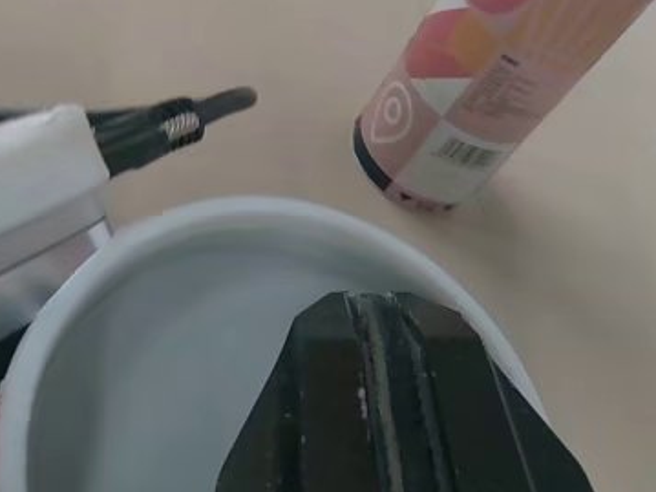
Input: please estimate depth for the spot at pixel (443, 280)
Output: Its depth is about 108 mm.
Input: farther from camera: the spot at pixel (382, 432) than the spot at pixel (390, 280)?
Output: No.
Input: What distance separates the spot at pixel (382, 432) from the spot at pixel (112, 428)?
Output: That's roughly 42 mm.
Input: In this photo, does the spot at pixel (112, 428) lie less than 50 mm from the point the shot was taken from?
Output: No.
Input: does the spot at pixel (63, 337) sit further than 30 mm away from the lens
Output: Yes.
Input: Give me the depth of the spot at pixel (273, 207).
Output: It's roughly 98 mm from the lens.
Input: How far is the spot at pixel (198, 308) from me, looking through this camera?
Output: Approximately 99 mm.
